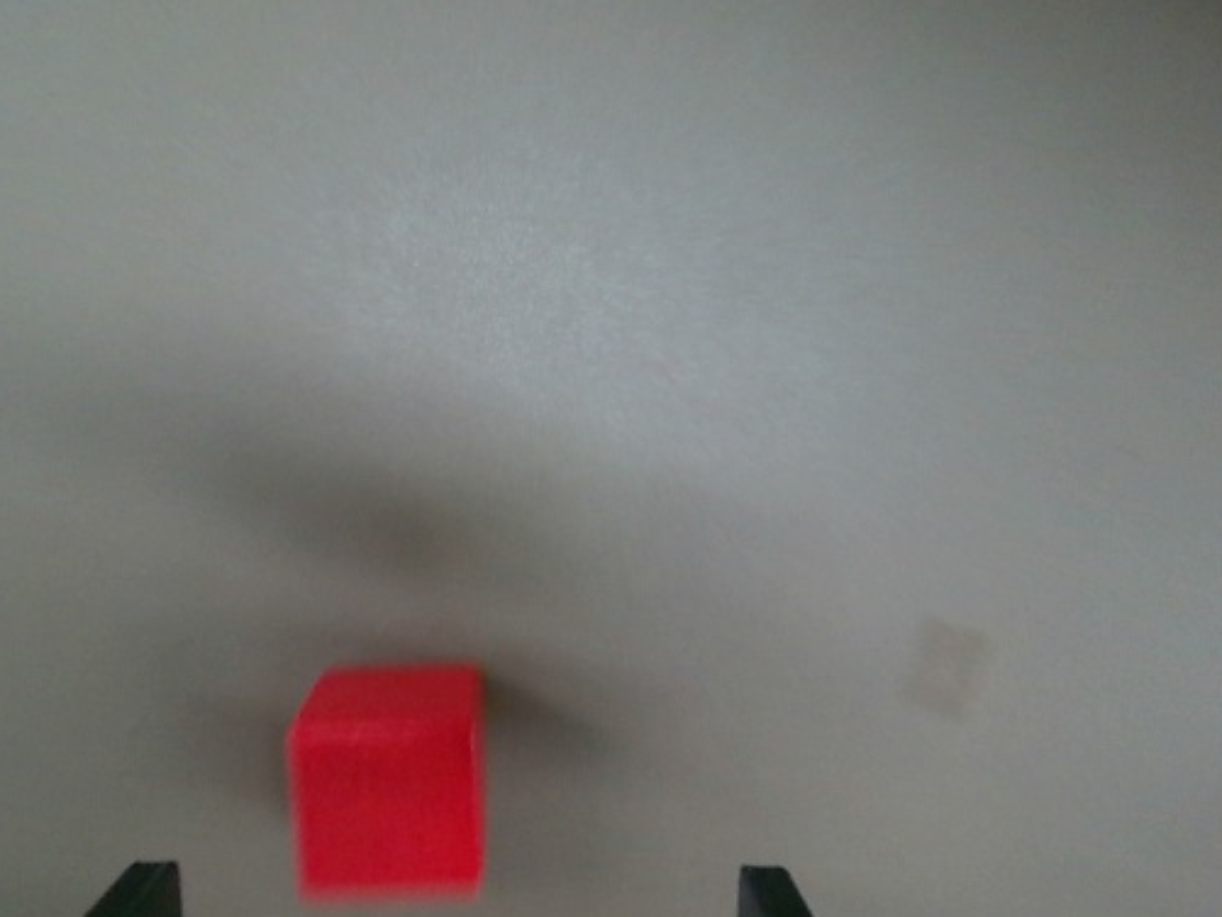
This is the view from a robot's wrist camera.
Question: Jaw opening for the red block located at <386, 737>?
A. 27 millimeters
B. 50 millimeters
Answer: B. 50 millimeters

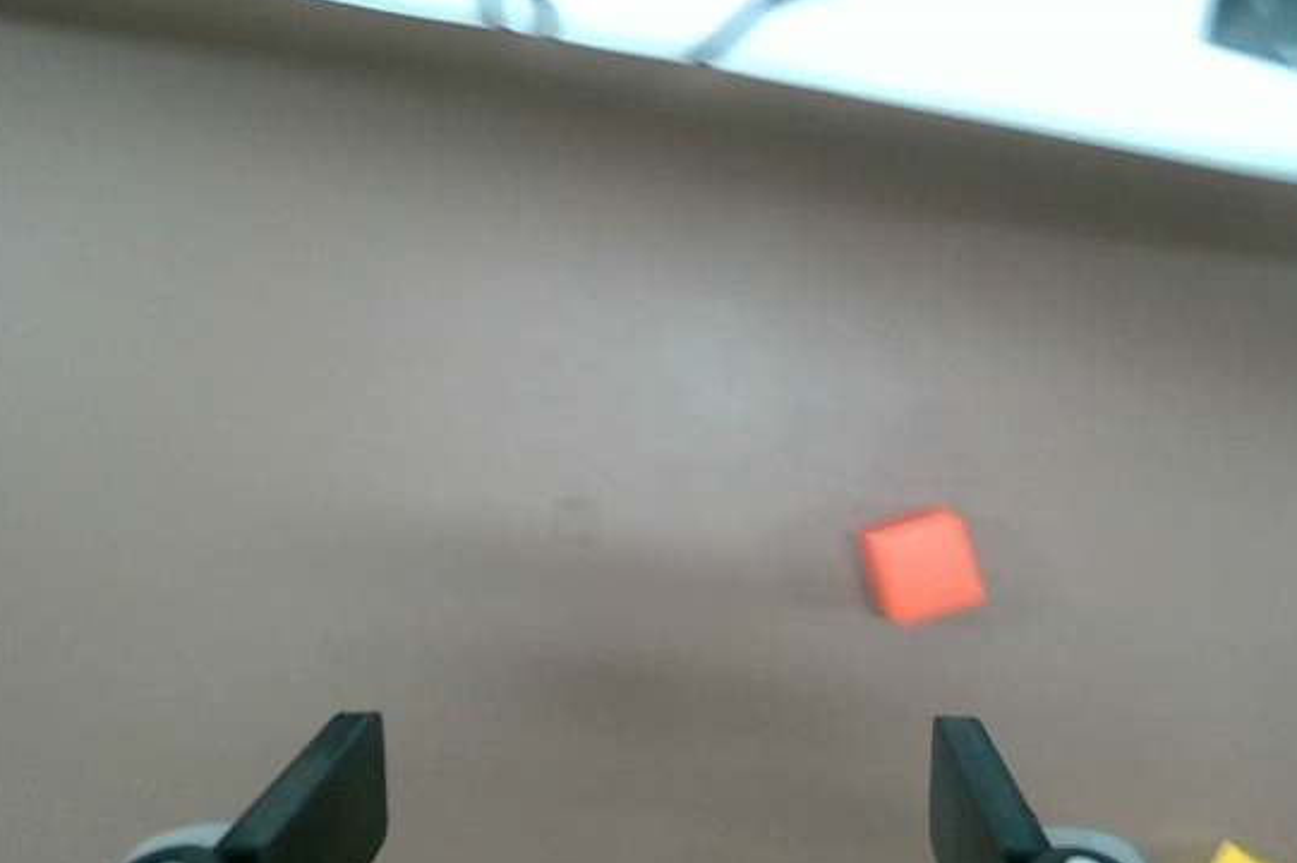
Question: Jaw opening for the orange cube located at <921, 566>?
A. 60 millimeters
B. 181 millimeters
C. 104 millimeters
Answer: A. 60 millimeters

